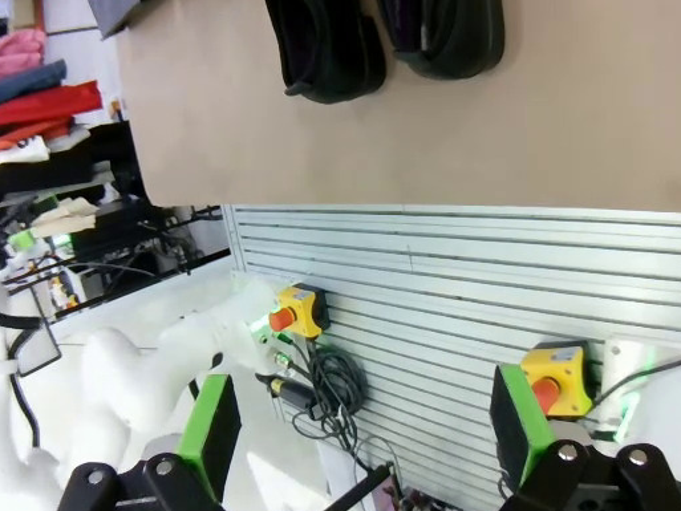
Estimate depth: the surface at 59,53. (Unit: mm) Approximately 3833 mm.
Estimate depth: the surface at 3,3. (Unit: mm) Approximately 4658 mm.
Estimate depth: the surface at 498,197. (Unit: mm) Approximately 414 mm.
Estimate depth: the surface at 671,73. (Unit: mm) Approximately 269 mm.
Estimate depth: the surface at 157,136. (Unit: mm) Approximately 874 mm.
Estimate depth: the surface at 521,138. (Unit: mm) Approximately 379 mm.
